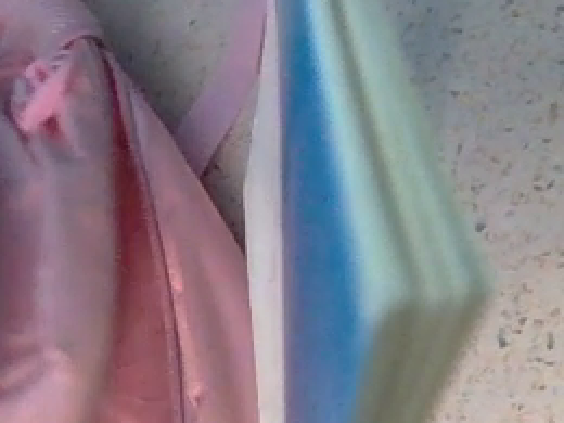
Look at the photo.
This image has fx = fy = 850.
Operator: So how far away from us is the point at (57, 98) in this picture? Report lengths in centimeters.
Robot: Close to 36.4 centimeters.
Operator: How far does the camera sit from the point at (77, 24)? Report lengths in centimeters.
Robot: It's 39.3 centimeters away.
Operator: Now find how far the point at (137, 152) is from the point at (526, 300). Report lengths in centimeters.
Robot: My estimate is 16.8 centimeters.
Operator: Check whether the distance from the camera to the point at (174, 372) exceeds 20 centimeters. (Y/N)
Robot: Y
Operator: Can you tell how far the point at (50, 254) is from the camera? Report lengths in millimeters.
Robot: Estimated at 322 millimeters.
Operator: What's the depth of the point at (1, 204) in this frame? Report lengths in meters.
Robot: Close to 0.347 meters.
